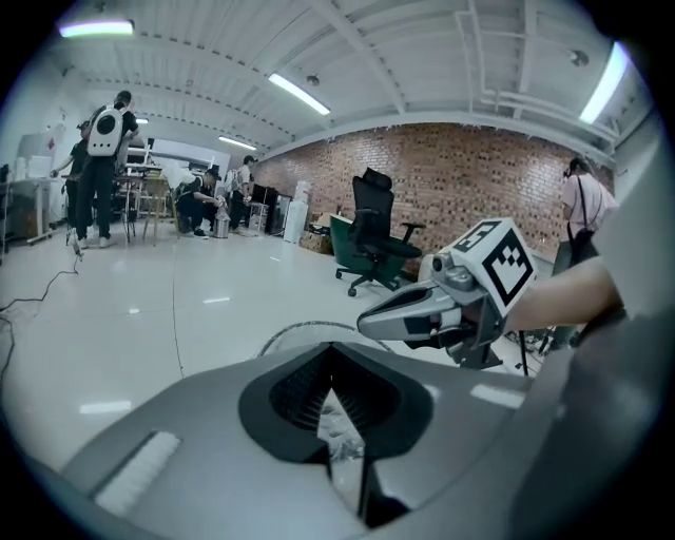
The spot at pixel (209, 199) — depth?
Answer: Roughly 1.938 m.
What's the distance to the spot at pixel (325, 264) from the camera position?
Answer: Roughly 1.993 m.
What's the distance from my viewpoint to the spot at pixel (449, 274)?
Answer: Roughly 0.143 m.
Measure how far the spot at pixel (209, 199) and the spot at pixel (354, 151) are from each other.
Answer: Roughly 2.617 m.
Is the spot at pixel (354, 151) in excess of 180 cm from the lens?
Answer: Yes.
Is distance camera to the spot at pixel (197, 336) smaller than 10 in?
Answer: No.
